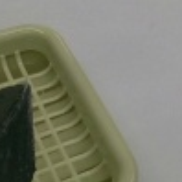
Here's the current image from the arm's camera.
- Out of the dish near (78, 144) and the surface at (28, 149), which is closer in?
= surface at (28, 149)
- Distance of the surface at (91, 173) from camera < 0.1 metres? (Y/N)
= N
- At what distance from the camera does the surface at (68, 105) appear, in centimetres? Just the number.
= 21.3
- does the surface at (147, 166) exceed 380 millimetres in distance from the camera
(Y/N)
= N
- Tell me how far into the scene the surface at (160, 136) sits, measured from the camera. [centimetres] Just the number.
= 22.6
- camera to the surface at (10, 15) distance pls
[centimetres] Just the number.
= 28.4
